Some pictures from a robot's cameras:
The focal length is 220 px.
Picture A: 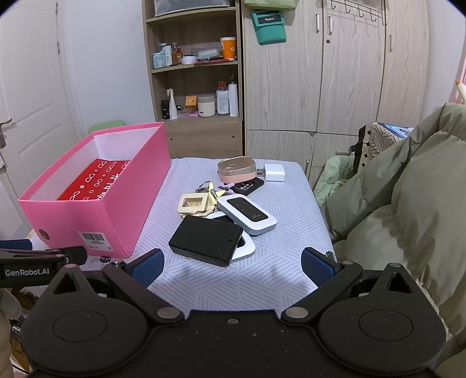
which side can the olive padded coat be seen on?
Right
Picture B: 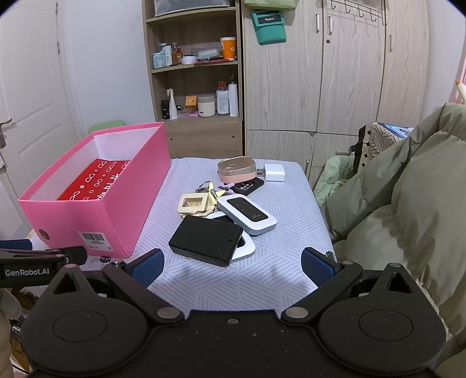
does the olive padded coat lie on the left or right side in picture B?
Right
